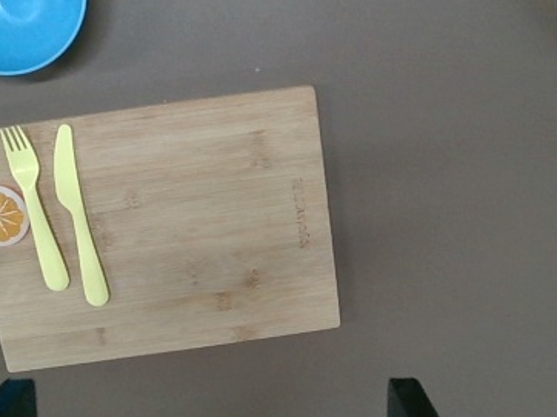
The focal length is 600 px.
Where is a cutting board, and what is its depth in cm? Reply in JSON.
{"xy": [163, 223], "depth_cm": 55.7}
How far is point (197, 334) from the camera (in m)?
0.580
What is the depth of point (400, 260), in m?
0.587
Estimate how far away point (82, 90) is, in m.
0.543
